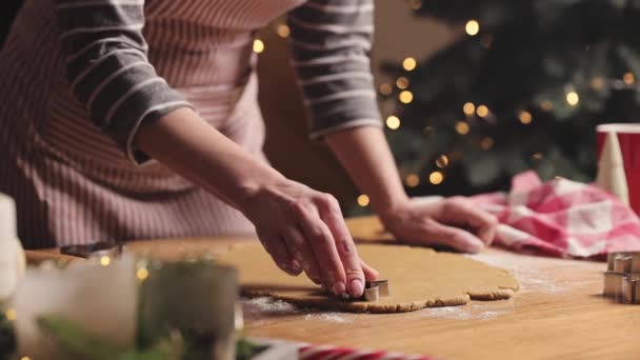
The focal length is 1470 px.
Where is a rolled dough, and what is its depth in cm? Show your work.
Position in the image: (392, 265)
Opposite edges: (219, 259), (518, 282)
Size in pixels = sqrt((518 - 219)^2 + (282 - 259)^2) = 300 px
Actual size ≈ 32.4 cm
Depth = focal length * actual size / size in pixels = 1470 * 32.4 / 300 = 158.8 cm
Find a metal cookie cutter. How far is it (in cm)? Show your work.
Position in the image: (368, 291)
Opposite edges: (325, 292), (388, 288)
Size in pixels = sqrt((388 - 325)^2 + (292 - 288)^2) = 63 px
Actual size ≈ 6.4 cm
Depth = focal length * actual size / size in pixels = 1470 * 6.4 / 63 = 149.3 cm
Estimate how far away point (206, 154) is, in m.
1.551
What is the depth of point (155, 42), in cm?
185.2
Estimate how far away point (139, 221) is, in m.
1.952
